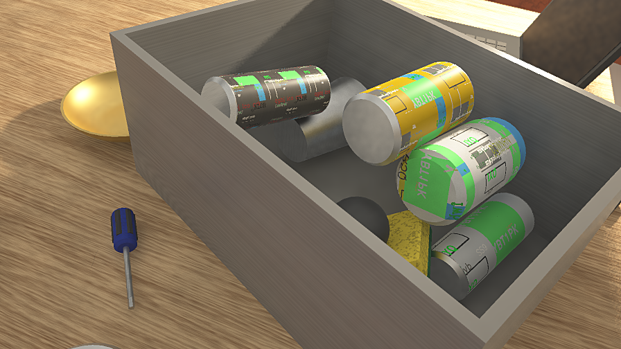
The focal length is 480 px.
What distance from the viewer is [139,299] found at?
0.431 meters

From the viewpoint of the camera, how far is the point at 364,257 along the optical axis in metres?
0.287

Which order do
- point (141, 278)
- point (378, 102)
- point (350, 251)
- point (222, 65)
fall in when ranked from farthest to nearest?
1. point (222, 65)
2. point (141, 278)
3. point (378, 102)
4. point (350, 251)

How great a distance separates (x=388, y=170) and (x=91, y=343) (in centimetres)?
37.2

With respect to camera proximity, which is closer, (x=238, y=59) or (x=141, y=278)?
(x=141, y=278)

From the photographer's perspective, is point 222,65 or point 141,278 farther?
point 222,65

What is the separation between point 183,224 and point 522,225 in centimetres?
34.4

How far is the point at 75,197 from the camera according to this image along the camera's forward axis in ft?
1.686

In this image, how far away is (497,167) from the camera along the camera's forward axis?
16.90 inches

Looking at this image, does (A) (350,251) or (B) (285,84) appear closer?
(A) (350,251)

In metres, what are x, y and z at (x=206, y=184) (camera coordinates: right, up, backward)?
(-0.091, -0.009, -0.419)

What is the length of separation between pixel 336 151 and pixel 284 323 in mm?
254

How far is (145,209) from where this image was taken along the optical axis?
0.511 meters

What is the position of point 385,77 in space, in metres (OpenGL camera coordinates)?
(0.094, 0.122, -0.605)

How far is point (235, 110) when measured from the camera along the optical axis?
42.3cm

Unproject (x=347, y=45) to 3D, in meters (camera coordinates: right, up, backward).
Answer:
(0.049, 0.169, -0.630)

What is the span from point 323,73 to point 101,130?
29.1 centimetres

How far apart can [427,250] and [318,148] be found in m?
0.180

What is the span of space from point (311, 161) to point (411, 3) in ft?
1.901

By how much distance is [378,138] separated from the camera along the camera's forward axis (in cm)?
40.6

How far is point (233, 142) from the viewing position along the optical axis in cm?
35.0

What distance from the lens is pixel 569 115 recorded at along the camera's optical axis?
0.455 metres

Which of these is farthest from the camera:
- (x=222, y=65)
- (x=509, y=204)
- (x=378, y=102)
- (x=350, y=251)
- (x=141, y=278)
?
(x=222, y=65)
